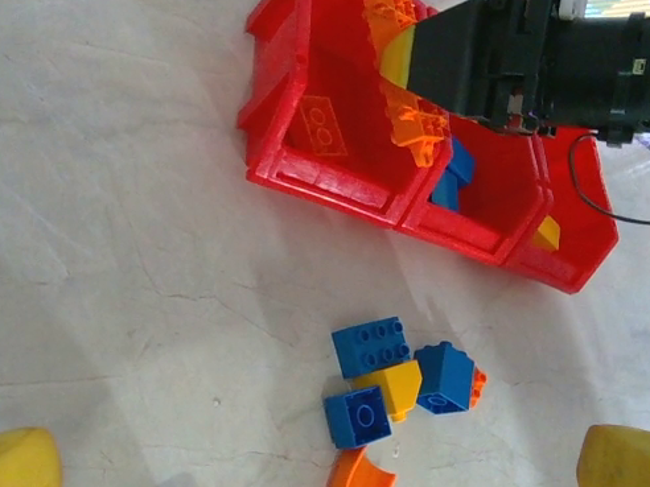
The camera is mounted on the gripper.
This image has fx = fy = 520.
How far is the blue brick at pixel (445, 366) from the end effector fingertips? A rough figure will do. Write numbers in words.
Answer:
Two hundred eighty-seven millimetres
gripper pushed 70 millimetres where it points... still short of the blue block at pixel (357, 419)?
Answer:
Yes
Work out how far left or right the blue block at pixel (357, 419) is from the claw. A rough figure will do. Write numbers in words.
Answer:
Right twenty-six millimetres
